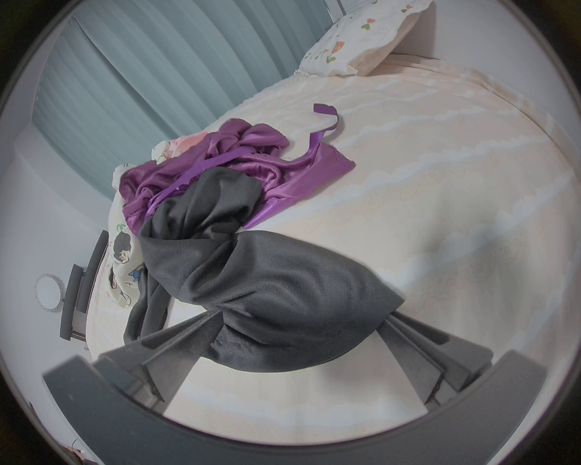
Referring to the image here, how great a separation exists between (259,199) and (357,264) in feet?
0.34

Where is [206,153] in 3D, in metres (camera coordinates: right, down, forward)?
(-0.090, -0.085, 0.146)

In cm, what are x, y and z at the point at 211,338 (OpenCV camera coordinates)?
(-4.7, 6.3, 7.8)

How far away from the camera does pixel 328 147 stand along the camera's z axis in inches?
5.68

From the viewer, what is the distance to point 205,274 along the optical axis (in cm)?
10.2

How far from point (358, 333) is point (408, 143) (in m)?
0.17

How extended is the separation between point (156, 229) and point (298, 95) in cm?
44.4

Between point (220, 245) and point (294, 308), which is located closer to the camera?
point (294, 308)

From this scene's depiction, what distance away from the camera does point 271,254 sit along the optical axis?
0.12m

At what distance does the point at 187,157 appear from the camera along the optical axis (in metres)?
0.15

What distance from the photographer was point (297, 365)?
77 millimetres

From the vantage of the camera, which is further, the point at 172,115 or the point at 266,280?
the point at 172,115

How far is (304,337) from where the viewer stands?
0.272 ft

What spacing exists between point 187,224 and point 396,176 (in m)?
0.18

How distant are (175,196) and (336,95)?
1.094 feet

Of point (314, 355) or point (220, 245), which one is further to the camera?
point (220, 245)

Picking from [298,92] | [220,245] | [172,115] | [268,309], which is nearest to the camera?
[268,309]

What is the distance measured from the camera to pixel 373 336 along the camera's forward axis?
0.07 m

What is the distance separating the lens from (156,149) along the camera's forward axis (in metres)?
0.21

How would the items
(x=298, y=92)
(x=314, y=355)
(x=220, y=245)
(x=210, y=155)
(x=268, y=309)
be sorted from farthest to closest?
(x=298, y=92), (x=210, y=155), (x=220, y=245), (x=268, y=309), (x=314, y=355)

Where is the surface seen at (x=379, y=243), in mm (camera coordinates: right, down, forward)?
(59, 7, 95)

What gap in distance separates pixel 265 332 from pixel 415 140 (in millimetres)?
216

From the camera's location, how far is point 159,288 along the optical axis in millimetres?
149
